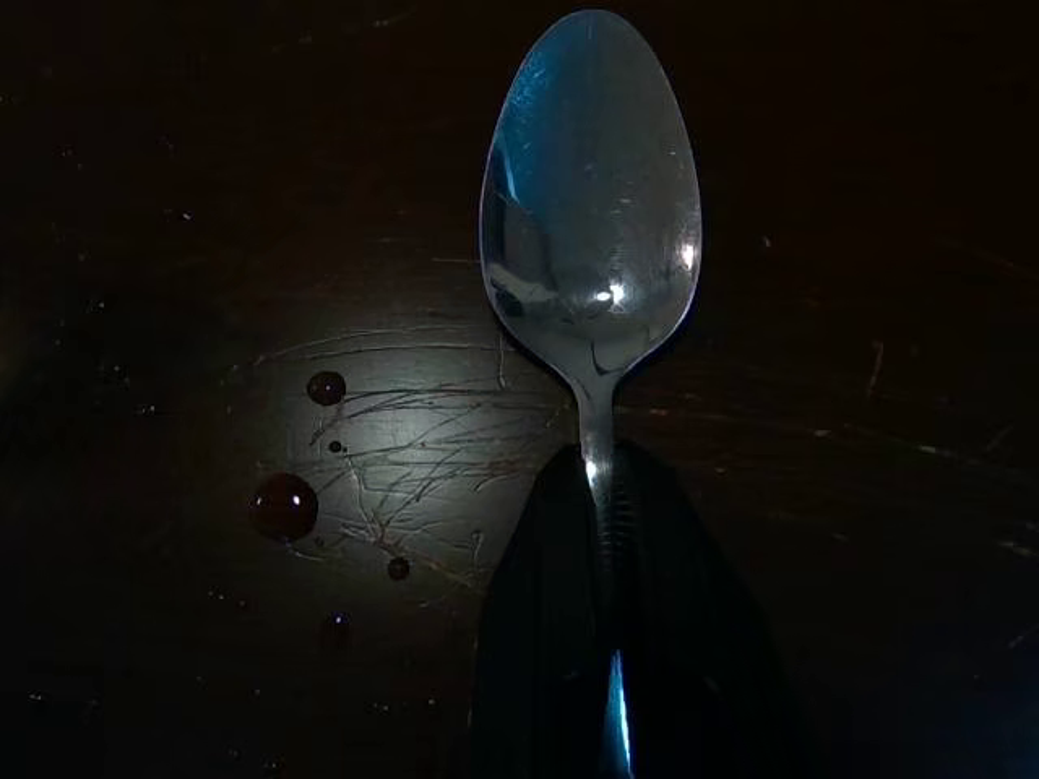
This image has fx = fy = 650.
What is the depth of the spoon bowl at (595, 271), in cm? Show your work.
Physical span ≈ 3.6 cm
Edges: (481, 271), (698, 271)
Span in pixels = 698 - 481 = 217 px
Distance = focal length × physical span / span in pixels = 650 × 3.6 / 217 = 10.8 cm
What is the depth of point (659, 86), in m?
0.114
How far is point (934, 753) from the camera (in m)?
0.102
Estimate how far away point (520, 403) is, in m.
0.112
